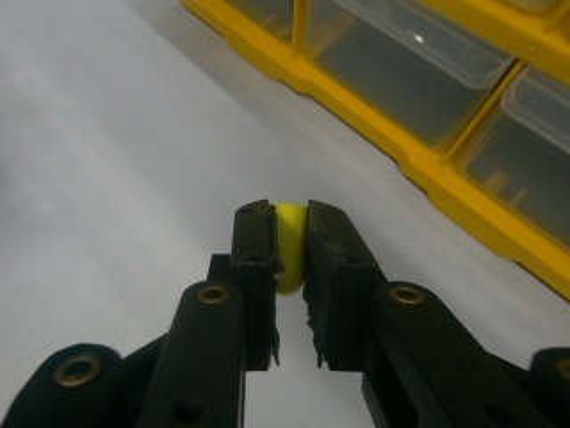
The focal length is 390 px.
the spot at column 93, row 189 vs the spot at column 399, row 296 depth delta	179 millimetres
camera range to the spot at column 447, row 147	224 millimetres
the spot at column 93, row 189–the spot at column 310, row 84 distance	164 millimetres
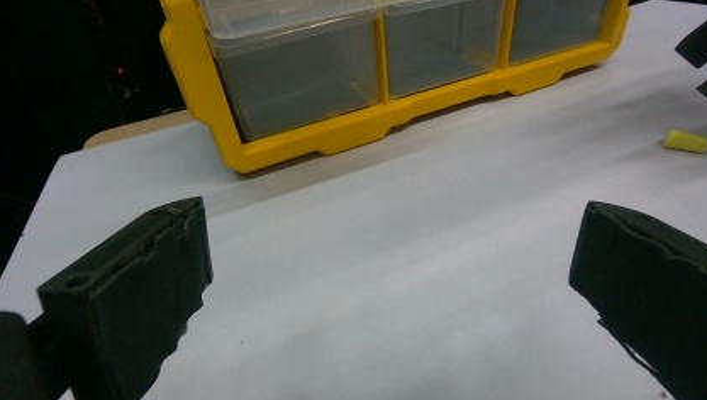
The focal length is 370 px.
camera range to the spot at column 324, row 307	185 millimetres
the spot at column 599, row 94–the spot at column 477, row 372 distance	298 millimetres
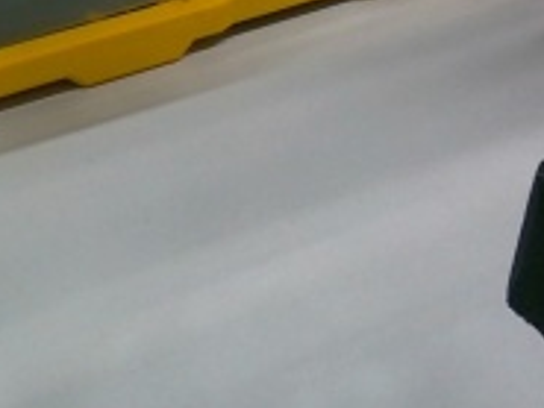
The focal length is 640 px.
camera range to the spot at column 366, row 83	291 millimetres
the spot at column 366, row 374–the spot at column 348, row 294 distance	27 millimetres
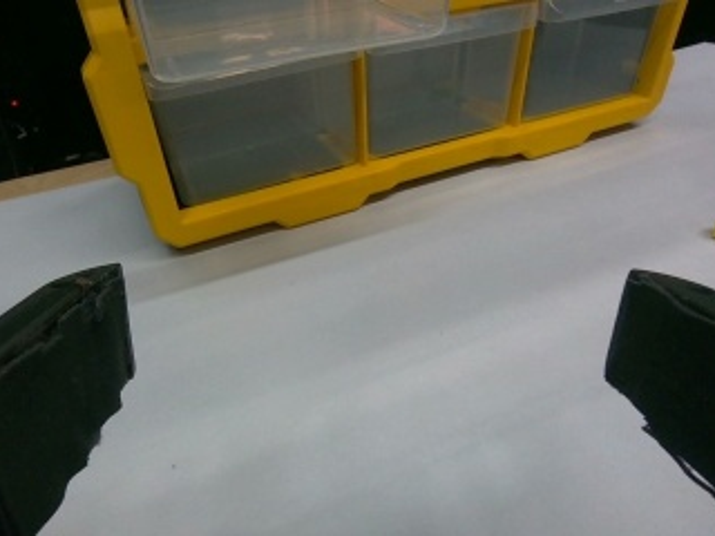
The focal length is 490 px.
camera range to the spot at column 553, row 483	167 millimetres
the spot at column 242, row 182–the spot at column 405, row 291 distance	117 millimetres
